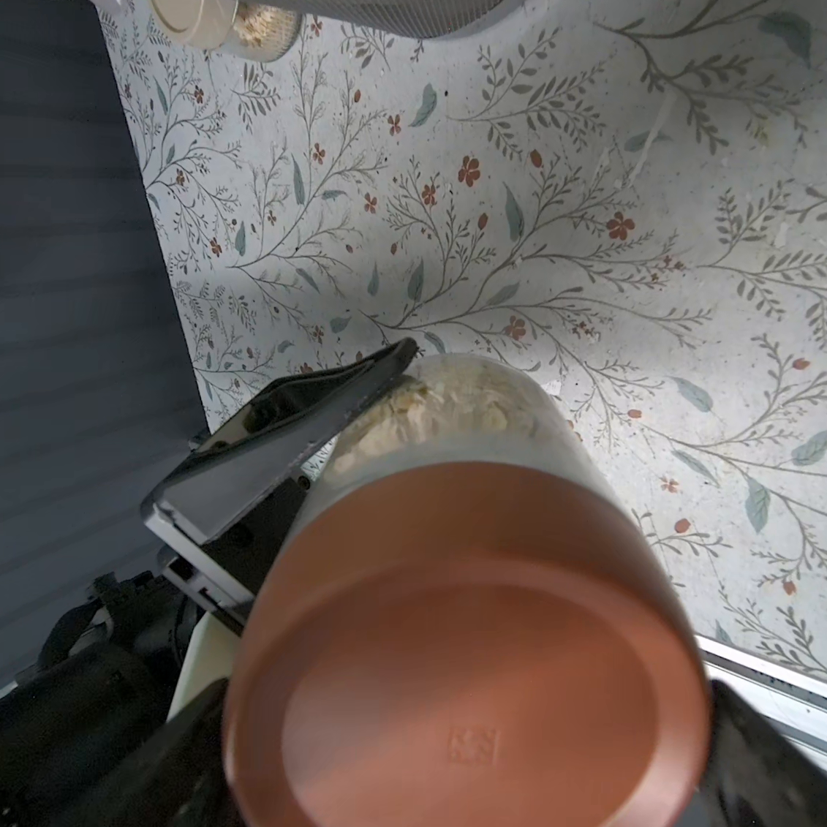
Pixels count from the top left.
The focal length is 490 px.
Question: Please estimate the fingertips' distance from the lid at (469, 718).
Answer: 0.020 m

